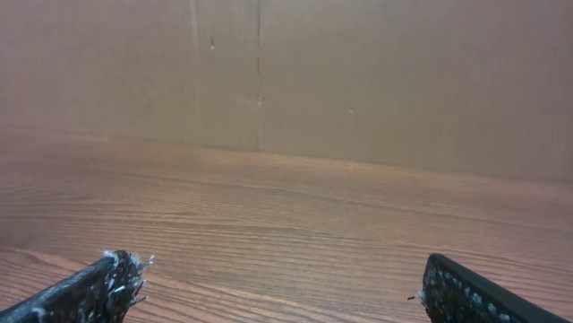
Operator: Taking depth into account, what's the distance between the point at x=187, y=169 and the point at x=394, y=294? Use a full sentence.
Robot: The actual distance between the point at x=187, y=169 and the point at x=394, y=294 is close to 423 millimeters.
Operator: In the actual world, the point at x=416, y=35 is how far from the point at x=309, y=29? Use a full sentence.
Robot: The Euclidean distance from the point at x=416, y=35 to the point at x=309, y=29 measures 194 millimeters.
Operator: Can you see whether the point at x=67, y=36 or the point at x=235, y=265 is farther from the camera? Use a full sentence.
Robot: Of the point at x=67, y=36 and the point at x=235, y=265, the more distant from the viewpoint is the point at x=67, y=36.
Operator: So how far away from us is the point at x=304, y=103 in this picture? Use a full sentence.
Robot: The camera sees the point at x=304, y=103 at a depth of 601 millimeters.
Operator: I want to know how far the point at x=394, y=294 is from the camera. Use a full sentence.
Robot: The z-distance from the camera to the point at x=394, y=294 is 311 millimeters.
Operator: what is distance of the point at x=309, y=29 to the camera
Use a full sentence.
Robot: Judging by eye, the point at x=309, y=29 is 546 millimeters from the camera.
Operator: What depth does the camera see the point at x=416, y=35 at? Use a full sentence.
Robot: The depth of the point at x=416, y=35 is 517 millimeters.
